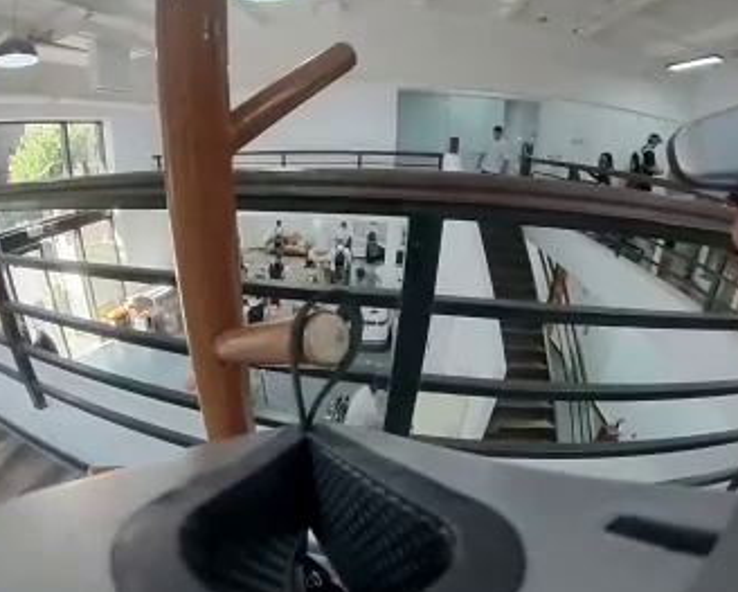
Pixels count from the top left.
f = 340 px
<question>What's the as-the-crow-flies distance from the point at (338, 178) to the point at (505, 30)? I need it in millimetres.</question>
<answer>The actual distance between the point at (338, 178) and the point at (505, 30) is close to 5620 millimetres.</answer>
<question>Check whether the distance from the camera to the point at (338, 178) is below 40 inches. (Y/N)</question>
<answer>Y.</answer>
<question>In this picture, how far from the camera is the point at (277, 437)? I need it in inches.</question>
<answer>The point at (277, 437) lies at roughly 3.8 inches from the camera.</answer>
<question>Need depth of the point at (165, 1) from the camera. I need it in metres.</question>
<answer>Along the camera's viewing axis, the point at (165, 1) is 0.093 metres out.</answer>
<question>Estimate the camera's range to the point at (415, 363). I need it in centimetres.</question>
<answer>Measured from the camera, the point at (415, 363) is 67.8 centimetres away.</answer>
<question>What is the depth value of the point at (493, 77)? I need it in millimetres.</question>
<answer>The point at (493, 77) lies at roughly 4628 millimetres from the camera.</answer>
